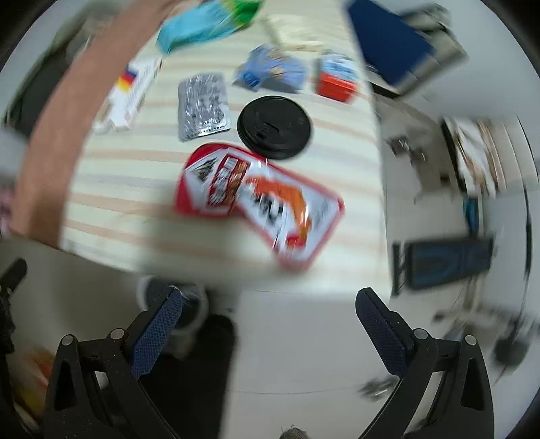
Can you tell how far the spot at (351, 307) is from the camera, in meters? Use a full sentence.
The distance from the camera to the spot at (351, 307) is 0.981 m.
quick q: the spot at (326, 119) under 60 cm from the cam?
yes
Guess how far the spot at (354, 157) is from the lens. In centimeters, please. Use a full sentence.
The range from the camera to the spot at (354, 157) is 24.3 cm.
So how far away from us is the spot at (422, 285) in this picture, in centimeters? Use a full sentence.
The depth of the spot at (422, 285) is 92.2 cm.
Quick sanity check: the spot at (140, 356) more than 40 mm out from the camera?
yes
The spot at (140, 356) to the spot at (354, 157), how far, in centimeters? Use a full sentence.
The spot at (354, 157) lies at a distance from the spot at (140, 356) of about 28.6 cm.
